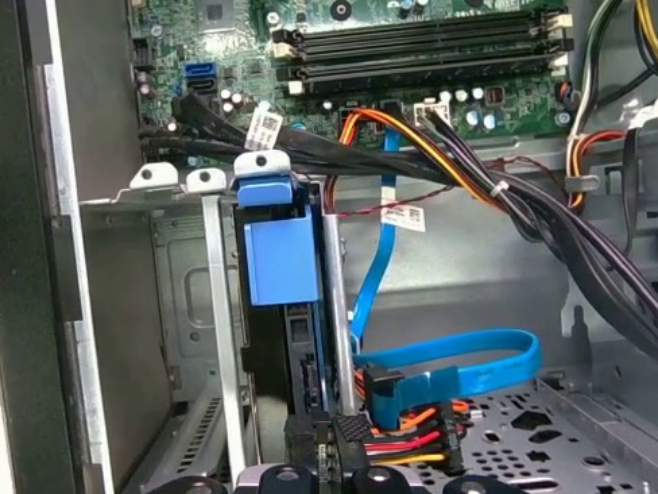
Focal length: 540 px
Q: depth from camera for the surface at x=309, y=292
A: 16.9cm
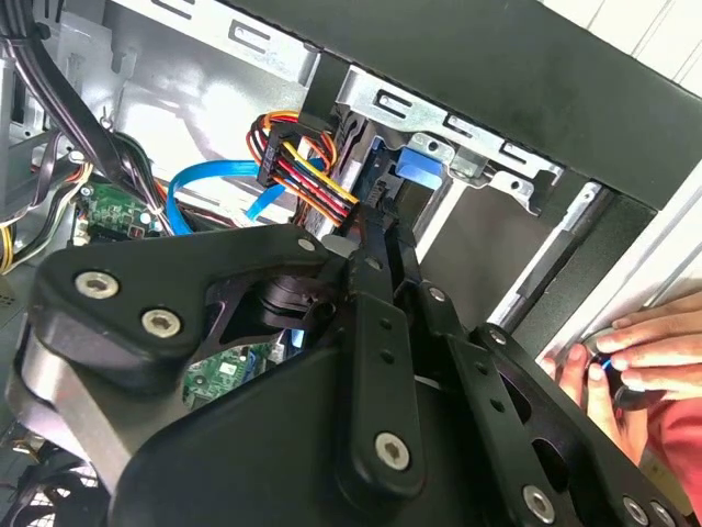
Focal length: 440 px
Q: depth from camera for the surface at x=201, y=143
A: 30.8cm
